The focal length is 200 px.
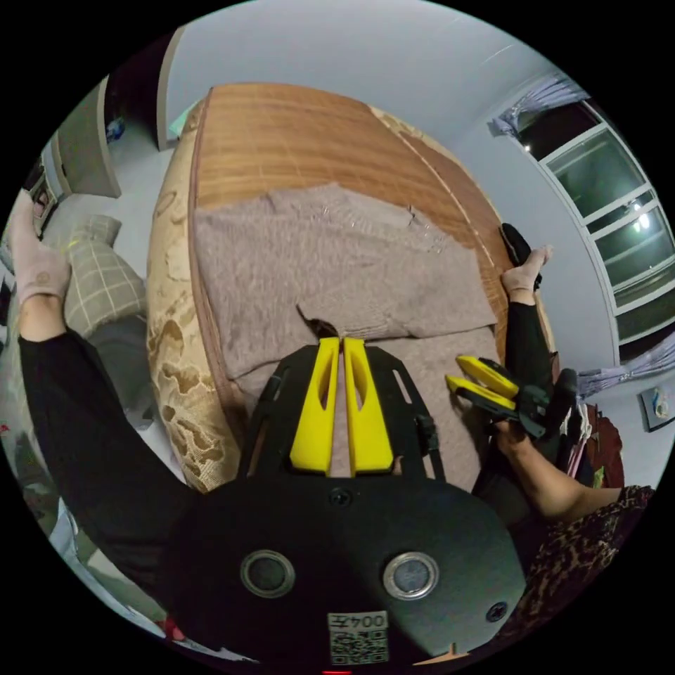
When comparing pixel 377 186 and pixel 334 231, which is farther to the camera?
pixel 377 186

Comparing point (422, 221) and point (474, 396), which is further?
point (422, 221)

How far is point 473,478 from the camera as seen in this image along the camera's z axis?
1.056 feet

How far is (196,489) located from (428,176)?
1061 millimetres

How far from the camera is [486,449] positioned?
1.169 feet

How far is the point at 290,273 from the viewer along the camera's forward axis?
0.24 m

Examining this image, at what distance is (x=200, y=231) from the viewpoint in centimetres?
19.1

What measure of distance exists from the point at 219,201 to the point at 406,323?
357 mm

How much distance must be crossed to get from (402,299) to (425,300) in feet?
0.20

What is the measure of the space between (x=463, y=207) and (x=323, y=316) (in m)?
0.85

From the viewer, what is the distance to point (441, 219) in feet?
1.58

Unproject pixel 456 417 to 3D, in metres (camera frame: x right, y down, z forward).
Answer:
(0.223, 0.141, 0.326)

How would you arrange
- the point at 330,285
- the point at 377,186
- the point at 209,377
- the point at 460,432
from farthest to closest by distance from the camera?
the point at 377,186
the point at 460,432
the point at 330,285
the point at 209,377

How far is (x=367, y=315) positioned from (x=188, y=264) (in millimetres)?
252

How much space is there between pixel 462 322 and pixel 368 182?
0.40 meters

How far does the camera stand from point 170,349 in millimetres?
181

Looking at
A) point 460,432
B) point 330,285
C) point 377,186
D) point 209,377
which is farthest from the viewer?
point 377,186

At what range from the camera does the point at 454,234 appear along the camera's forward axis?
0.49 meters

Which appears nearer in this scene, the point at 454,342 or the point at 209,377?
the point at 209,377

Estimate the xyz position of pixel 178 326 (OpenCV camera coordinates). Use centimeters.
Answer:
(-18.7, -2.0, 18.5)

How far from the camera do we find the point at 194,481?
16.1 centimetres

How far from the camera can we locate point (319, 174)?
324 mm

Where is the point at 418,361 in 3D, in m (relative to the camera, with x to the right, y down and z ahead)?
(0.129, 0.030, 0.310)
